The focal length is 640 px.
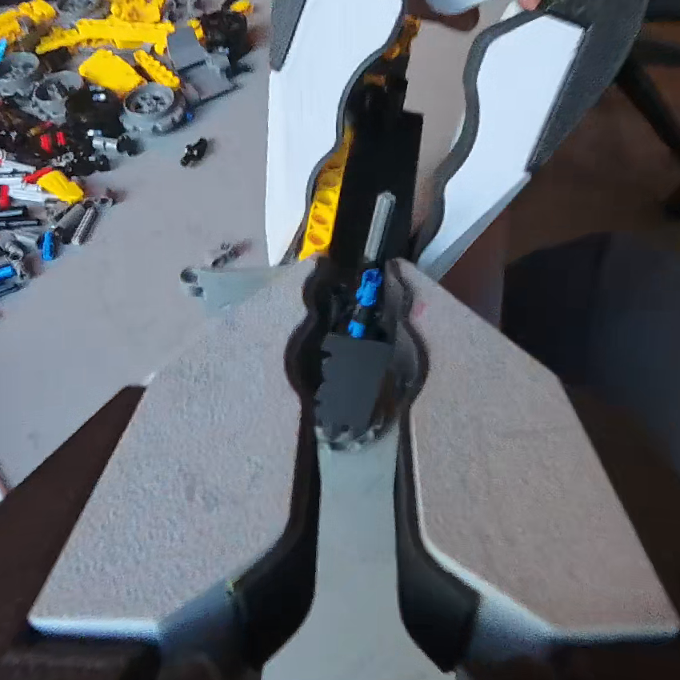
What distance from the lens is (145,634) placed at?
0.213 ft

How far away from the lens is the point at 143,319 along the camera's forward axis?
0.31 metres

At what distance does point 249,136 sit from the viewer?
15.05 inches

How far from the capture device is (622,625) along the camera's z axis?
0.210ft
